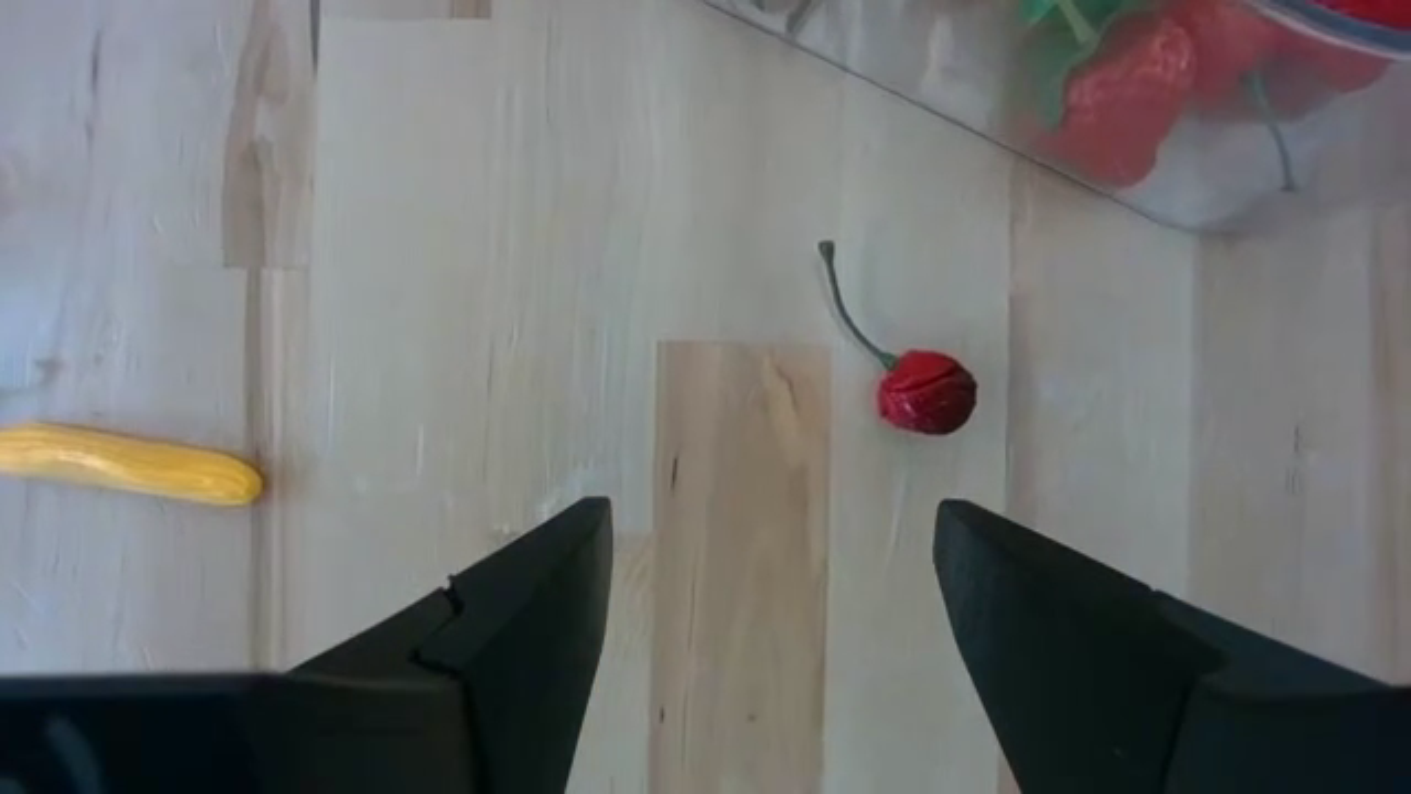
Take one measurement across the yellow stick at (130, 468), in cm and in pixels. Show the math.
Physical span: about 1.3 cm
Opposite edges: (127, 491), (135, 436)
Span in the image = sqrt((135 - 127)^2 + (491 - 436)^2) = 56 px
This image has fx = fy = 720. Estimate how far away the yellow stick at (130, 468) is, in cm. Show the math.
Depth = focal length * physical span / span in the image = 720 * 1.3 / 56 = 16.7 cm
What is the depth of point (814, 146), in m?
0.178
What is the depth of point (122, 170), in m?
0.179
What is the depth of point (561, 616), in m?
0.080
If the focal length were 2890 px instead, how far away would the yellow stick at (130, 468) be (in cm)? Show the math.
Depth = focal length * physical span / span in the image = 2890 * 1.3 / 56 = 67.1 cm
